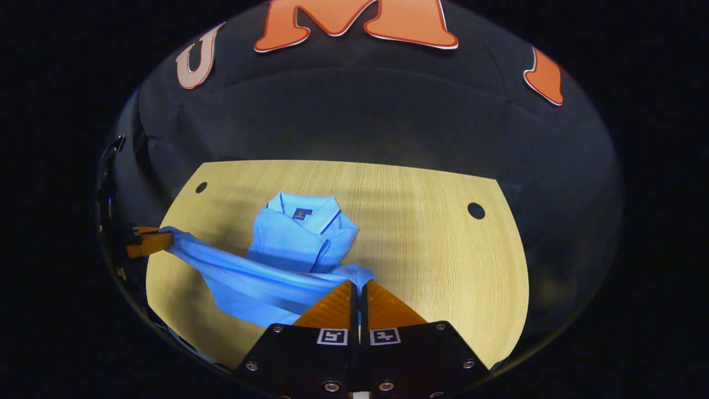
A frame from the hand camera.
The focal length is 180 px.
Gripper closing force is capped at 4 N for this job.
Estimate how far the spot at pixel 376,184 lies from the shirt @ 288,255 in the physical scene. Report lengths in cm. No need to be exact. 29
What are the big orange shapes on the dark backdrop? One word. Letters
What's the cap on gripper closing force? The gripper closing force is capped at 4 N.
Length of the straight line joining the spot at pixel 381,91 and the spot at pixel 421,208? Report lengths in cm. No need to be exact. 31
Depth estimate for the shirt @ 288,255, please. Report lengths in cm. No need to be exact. 32
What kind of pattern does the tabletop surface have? Light wood grain
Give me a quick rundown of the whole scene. A partly folded light blue collared shirt lies on a wooden table, with its lower part being held out by the gripper at the bottom of the view and another orange-tipped gripper at the left. Behind the table is a dark backdrop with big orange letters on it. The fisheye image is black around the edges.
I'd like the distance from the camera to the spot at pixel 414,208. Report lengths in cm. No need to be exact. 40
